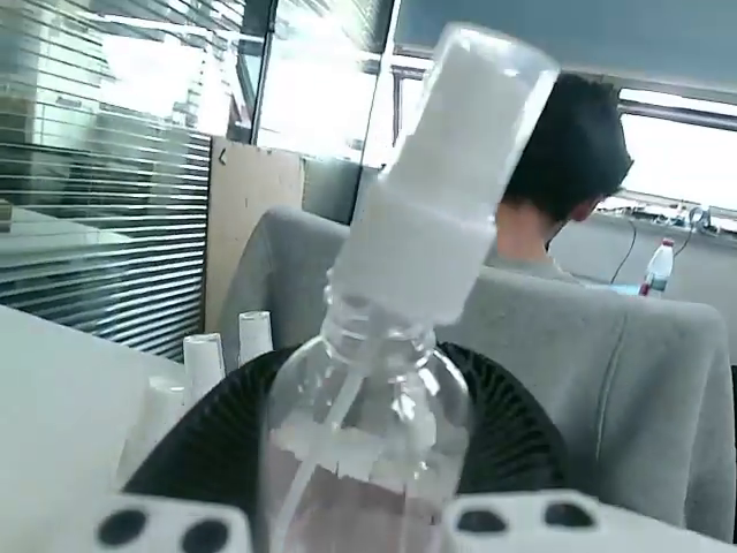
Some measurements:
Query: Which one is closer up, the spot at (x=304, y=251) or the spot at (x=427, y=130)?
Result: the spot at (x=427, y=130)
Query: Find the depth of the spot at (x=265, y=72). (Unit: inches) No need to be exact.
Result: 53 inches
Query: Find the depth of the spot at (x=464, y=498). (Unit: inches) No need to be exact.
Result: 3 inches
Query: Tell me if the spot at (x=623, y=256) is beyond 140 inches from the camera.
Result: no
